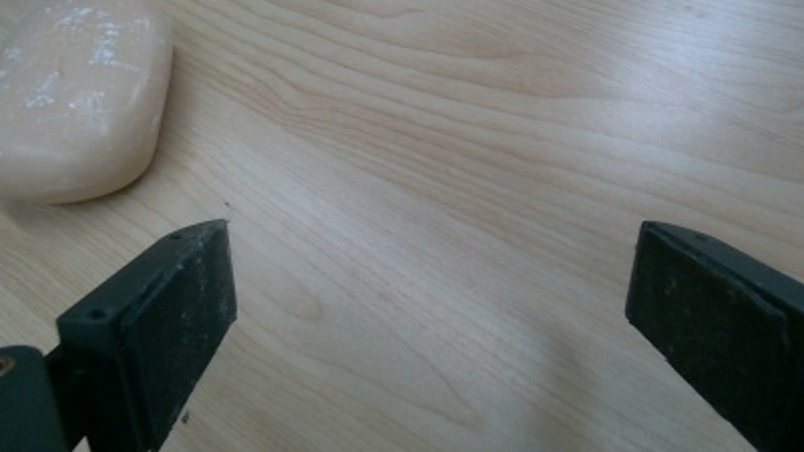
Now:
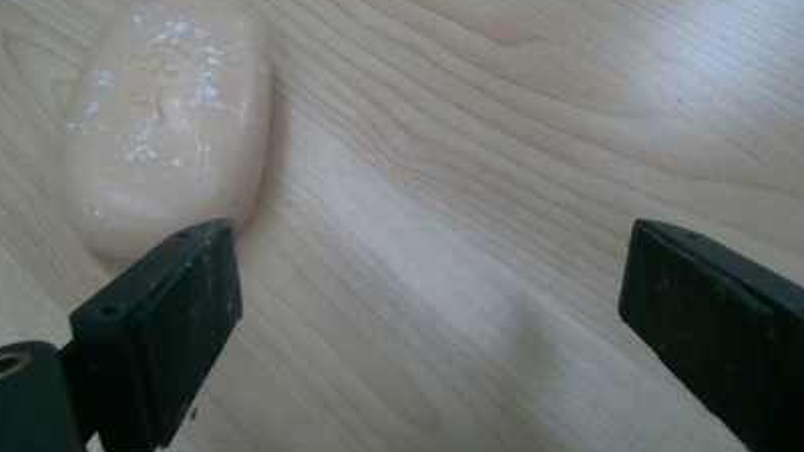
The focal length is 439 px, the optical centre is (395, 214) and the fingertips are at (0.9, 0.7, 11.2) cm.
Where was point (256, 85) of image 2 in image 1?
[152, 51]
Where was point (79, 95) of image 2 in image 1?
out of view
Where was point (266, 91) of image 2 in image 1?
[163, 58]
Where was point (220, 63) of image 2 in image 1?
[117, 34]
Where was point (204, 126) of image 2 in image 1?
[99, 78]
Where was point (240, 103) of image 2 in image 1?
[134, 62]
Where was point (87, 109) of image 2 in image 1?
out of view
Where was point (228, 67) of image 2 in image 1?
[125, 37]
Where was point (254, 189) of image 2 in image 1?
[149, 134]
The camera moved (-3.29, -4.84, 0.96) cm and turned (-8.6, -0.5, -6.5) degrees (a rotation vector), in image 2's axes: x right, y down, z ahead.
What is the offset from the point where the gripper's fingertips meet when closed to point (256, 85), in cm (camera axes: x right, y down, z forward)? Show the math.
In image 1: (152, 51)
Lens distortion: small
With the camera's turn undone = (152, 51) rotated by (8.6, 0.5, 6.5) degrees = (164, -57)
Disparity in y = -57 − 85 = -142 px
Pixels from centre = -57 − 214 = -271 px
Depth = (focal length × move down − pixels from centre × move ahead) ÷ disparity = (439 × (-4.84) − (-271) × 0.96) ÷ (-142) = (-2124.76 − (-260.16)) ÷ (-142) = -1864.6 ÷ (-142) = 13.1 cm
Right of the camera = (x − centre x) × depth ÷ focal length = (256 − 395) × 13.1 ÷ 439 = -4.1 cm
Down from the camera = (y − centre y) × depth ÷ focal length = (85 − 214) × 13.1 ÷ 439 = -3.8 cm
From the fingertips = (right, down, depth) − fingertips = (-4.1, -3.8, 13.1) − (0.9, 0.7, 11.2) = (-5.0, -4.5, 1.9) cm
If I closed now, would that point be between the fingertips? no
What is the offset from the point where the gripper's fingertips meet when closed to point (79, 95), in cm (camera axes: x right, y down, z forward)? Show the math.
In image 1: out of view, so can't triangulate
Estimated depth ≈ 12.2 cm
Right of the camera ≈ -8.9 cm
Down from the camera ≈ -3.4 cm
From the fingertips = (right, down, depth) − fingertips = (-8.9, -3.4, 12.2) − (0.9, 0.7, 11.2) = (-9.8, -4.1, 1.0) cm
If I closed now, would that point be between the fingertips? no
